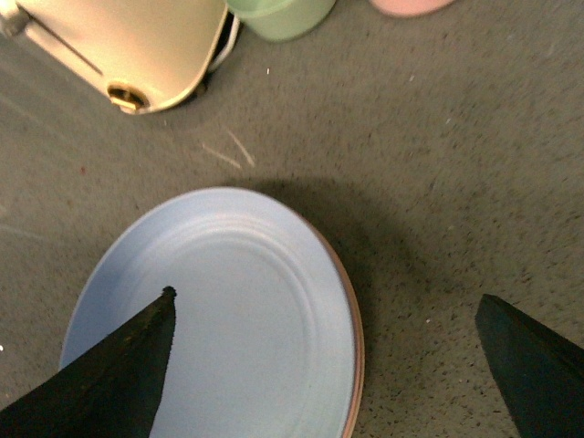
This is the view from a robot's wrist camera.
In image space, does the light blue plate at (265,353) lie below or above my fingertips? Below
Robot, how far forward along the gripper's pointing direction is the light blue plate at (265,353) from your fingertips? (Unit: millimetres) Around 87 millimetres
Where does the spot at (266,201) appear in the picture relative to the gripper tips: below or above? Above
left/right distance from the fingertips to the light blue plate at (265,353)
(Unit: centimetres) 2.6 centimetres left
